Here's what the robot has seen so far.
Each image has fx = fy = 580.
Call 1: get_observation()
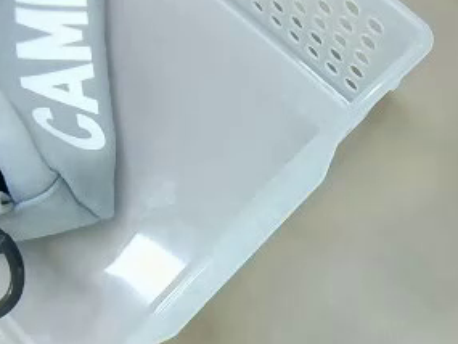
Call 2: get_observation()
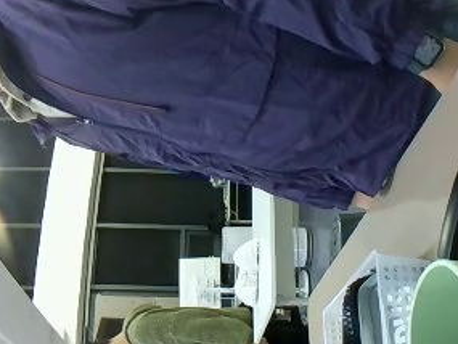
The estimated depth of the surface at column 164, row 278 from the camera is 213.5 inches.
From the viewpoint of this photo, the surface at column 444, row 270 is 11.0 inches away.
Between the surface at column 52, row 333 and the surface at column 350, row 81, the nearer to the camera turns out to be the surface at column 350, row 81.
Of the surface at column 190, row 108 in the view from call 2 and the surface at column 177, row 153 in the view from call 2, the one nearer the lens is the surface at column 190, row 108 in the view from call 2.
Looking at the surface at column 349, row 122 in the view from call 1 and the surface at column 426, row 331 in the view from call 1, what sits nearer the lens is the surface at column 349, row 122 in the view from call 1.
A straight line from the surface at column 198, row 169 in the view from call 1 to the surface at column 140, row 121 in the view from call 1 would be 1.5 inches long.
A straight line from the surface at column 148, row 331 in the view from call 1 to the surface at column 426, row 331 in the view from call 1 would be 5.1 inches long.
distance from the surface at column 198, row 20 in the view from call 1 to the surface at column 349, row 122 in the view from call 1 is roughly 4.8 inches
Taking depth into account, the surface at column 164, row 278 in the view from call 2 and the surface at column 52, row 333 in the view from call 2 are 47.1 inches apart.
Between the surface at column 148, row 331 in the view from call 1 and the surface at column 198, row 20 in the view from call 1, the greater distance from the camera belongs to the surface at column 198, row 20 in the view from call 1.
